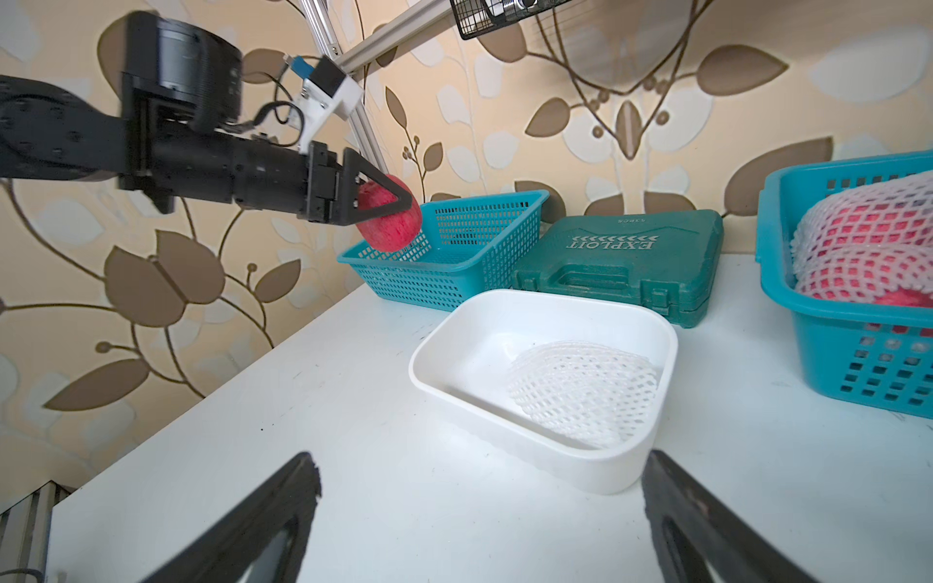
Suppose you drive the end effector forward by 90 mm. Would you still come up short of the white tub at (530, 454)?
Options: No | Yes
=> Yes
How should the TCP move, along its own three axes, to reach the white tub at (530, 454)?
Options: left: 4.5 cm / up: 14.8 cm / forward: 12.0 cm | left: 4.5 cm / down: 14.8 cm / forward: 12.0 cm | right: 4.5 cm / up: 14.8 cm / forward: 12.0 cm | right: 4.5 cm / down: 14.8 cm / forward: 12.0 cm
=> right: 4.5 cm / down: 14.8 cm / forward: 12.0 cm
